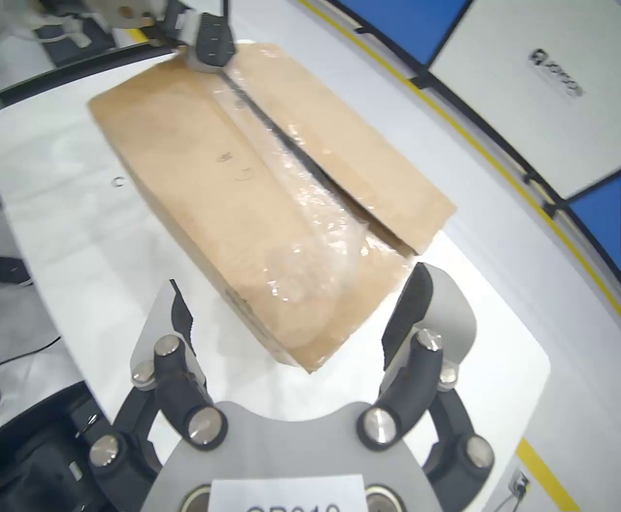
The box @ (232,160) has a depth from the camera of 20.8 centimeters.
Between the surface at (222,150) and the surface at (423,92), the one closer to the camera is the surface at (222,150).
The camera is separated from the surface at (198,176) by 19.7 centimeters.
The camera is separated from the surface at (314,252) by 19.7 centimeters.
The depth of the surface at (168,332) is 8.5 centimeters.
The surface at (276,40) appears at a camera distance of 166.8 centimeters.
